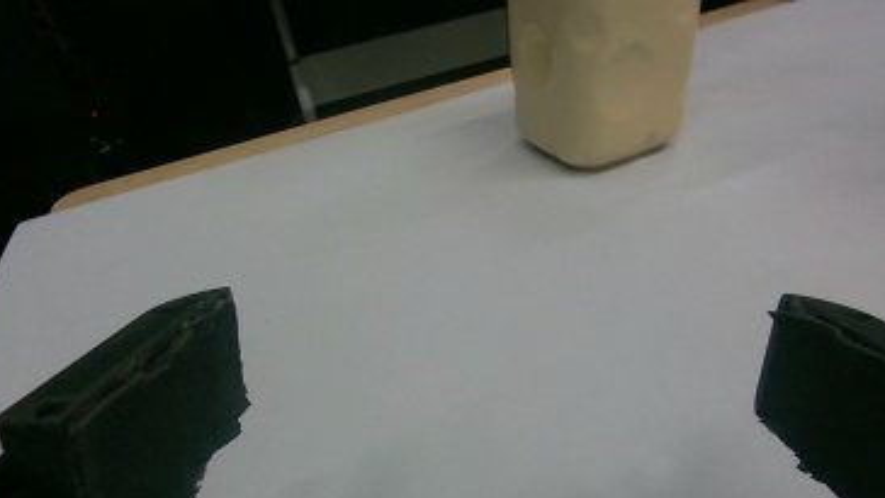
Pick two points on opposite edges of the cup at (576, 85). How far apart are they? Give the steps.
Physical size ≈ 9.7 cm
Edge pixels: (514, 85), (686, 85)
Apparent size = 686 − 514 = 172 px
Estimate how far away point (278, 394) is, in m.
0.204
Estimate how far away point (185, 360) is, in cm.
7.3
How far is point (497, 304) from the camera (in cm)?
22.9
